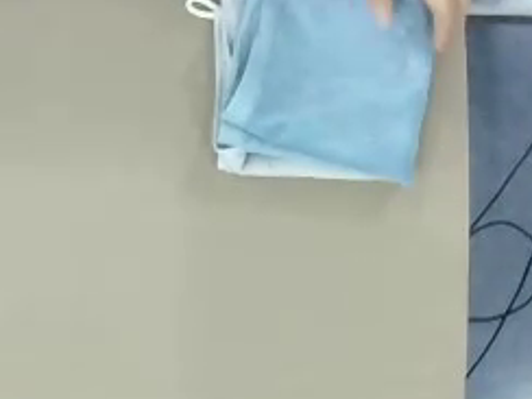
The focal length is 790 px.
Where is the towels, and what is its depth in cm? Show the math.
Location: (323, 88)
Edges: (216, 63), (433, 75)
Apparent size = √((433 − 216)² + (75 − 63)²) = 217 px
Real size ≈ 20.2 cm
Distance from the camera = focal length × real size / apparent size = 790 × 20.2 / 217 = 73.5 cm
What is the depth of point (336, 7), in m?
0.69
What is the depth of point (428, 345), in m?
0.70
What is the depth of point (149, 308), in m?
0.73
